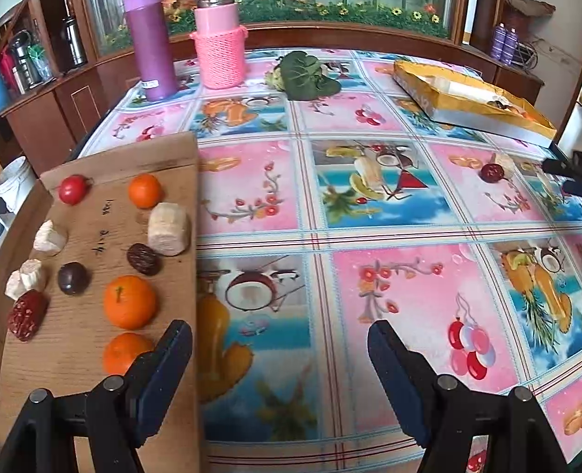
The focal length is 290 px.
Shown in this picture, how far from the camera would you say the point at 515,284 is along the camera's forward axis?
18.6 centimetres

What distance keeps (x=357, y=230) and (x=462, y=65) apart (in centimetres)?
150.2

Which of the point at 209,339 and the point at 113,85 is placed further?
the point at 113,85

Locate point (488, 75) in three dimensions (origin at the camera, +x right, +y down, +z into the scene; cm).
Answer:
(102.9, -84.5, 104.9)

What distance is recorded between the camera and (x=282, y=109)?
0.36 m

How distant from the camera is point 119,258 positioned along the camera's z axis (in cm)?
19.9

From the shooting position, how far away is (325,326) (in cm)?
17.2

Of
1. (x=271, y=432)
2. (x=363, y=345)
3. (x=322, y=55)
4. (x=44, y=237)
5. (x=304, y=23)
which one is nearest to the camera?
(x=271, y=432)

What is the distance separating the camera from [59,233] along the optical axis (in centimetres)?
20.1

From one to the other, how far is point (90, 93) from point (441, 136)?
149.5 centimetres

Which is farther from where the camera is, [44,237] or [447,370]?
[44,237]

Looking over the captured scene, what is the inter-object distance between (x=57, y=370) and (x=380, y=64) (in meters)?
0.67

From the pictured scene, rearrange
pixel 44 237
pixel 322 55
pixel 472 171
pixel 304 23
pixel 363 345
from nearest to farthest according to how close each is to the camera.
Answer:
pixel 363 345
pixel 44 237
pixel 472 171
pixel 322 55
pixel 304 23

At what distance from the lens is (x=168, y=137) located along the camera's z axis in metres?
0.25

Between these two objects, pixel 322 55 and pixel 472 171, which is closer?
pixel 472 171

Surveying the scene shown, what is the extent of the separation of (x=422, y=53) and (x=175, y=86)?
1.26 m

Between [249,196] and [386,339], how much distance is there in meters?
0.19

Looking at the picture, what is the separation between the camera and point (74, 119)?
3.429 ft

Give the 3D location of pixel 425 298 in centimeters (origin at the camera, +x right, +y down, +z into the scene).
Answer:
(9.5, 4.3, 18.3)

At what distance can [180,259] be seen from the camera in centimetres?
20.1

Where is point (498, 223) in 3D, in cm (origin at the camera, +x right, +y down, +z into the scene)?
(20.7, -1.5, 23.1)

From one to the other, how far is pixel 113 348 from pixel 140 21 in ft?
1.49

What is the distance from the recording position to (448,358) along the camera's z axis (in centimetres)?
15.3
